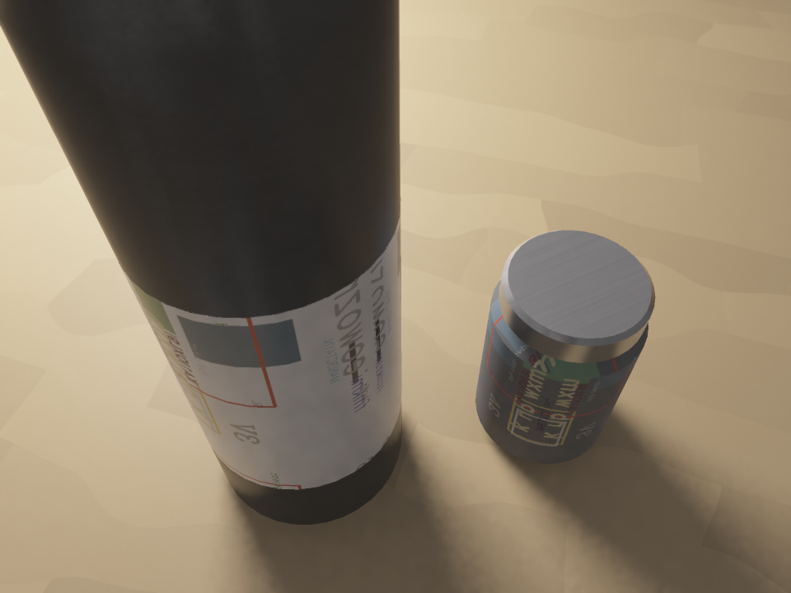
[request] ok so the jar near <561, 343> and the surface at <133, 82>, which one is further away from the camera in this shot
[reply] That would be the jar near <561, 343>.
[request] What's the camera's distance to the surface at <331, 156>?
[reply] 0.149 m.
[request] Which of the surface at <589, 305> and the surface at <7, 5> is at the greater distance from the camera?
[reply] The surface at <589, 305> is more distant.
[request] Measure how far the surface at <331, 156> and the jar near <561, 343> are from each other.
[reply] About 0.128 m, straight-line.
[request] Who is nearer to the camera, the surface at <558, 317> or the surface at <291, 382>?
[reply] It's the surface at <291, 382>.
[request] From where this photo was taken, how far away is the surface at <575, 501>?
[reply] It's about 0.305 m away.
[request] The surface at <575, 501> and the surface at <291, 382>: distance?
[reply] 0.166 m or so.
